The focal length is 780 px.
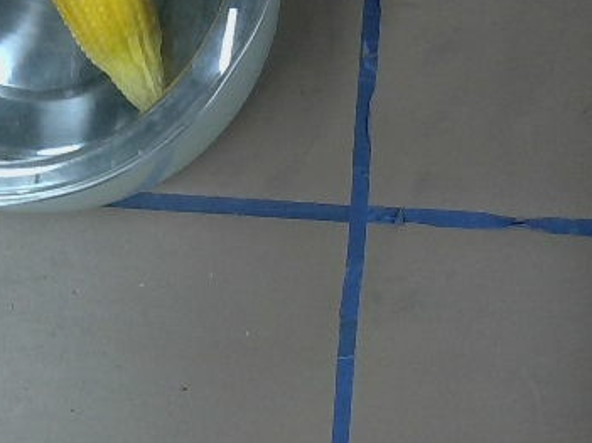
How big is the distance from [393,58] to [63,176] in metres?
0.215

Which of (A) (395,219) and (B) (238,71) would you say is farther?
(A) (395,219)

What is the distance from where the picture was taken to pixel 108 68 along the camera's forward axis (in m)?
0.362

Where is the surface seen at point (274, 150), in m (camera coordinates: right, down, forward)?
(-0.013, -0.040, 0.446)

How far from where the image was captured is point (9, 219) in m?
0.436

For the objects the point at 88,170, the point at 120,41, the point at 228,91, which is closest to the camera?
the point at 88,170

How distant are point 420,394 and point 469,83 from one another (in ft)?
0.587

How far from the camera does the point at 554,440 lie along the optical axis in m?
0.465

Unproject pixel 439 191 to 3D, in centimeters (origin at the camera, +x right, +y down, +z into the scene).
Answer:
(8.0, -1.7, 45.3)

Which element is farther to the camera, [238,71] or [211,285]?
[211,285]

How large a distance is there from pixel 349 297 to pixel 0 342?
20.3cm

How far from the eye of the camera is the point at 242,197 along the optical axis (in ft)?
1.462

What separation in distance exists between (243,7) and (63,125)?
0.130 meters

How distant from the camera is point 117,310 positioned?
0.443 meters

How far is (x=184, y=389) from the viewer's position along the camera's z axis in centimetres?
44.8

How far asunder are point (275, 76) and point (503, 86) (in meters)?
0.127

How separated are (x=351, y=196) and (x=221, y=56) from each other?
0.513 ft

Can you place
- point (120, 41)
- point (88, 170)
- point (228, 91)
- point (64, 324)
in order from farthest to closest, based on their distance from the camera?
point (64, 324)
point (120, 41)
point (228, 91)
point (88, 170)

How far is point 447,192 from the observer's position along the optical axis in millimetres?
454

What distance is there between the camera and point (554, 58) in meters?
0.455

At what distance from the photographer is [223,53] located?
0.316 m

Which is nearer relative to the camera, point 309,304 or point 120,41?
point 120,41

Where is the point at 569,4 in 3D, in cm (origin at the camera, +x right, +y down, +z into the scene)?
(15.0, -12.0, 45.4)
